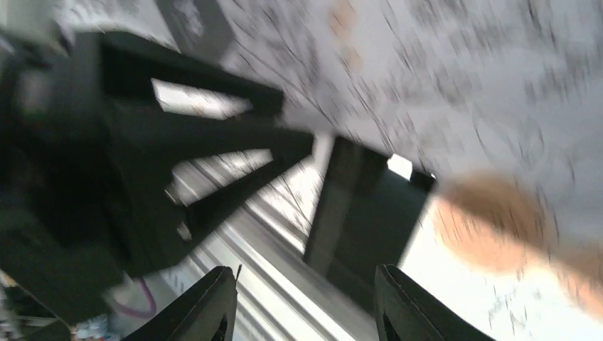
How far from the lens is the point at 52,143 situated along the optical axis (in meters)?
0.073

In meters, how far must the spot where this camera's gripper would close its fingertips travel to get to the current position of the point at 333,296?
0.090

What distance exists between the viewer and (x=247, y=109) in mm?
155

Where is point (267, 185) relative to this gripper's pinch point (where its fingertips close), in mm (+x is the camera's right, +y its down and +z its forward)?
(-17, -29, 36)

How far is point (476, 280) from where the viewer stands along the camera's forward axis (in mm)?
124

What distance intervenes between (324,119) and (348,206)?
45mm

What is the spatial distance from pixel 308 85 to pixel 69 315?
13.1 cm

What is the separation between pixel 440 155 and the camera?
0.401 ft

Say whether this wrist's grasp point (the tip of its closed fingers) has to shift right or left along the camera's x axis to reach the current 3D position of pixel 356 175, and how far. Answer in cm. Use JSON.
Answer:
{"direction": "right", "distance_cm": 2.4}

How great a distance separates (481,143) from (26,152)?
138mm

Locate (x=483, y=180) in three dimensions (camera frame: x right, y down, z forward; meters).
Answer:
(0.068, 0.003, 0.114)

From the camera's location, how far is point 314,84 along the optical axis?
152 millimetres

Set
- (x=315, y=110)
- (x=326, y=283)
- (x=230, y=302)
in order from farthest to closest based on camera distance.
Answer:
(x=326, y=283), (x=315, y=110), (x=230, y=302)

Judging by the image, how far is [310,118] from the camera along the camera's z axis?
159mm

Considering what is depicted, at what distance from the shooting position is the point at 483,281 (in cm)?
12.3

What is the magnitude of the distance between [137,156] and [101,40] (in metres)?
0.060

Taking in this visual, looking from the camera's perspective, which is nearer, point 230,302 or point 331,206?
point 230,302

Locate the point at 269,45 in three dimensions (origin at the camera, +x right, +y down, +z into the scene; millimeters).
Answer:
(-18, -69, 165)

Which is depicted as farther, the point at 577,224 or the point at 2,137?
the point at 577,224

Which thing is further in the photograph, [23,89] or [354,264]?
[354,264]

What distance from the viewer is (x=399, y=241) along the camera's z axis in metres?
0.142

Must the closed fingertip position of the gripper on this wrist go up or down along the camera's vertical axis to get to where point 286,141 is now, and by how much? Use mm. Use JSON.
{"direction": "up", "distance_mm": 47}

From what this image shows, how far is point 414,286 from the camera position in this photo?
75mm

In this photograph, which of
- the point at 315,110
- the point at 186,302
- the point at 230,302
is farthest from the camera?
the point at 315,110

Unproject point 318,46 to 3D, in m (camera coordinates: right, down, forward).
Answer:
(0.008, -0.061, 0.146)

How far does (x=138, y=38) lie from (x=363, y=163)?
0.109 metres
